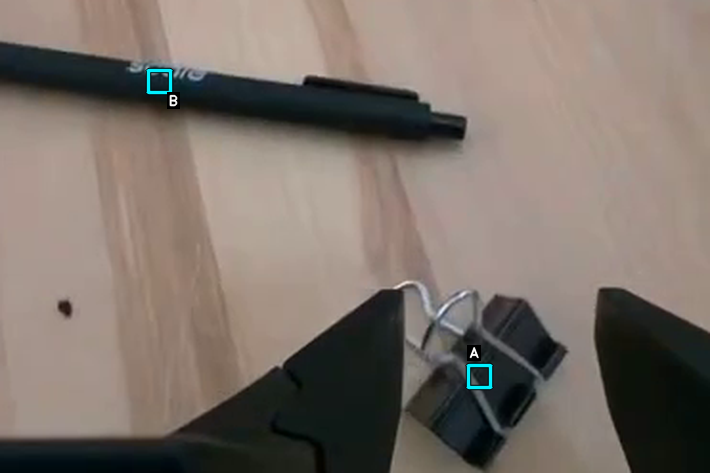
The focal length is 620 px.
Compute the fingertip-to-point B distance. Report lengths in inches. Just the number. 4.0
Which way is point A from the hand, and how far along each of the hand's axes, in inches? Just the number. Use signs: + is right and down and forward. -0.1, +0.9, +0.5
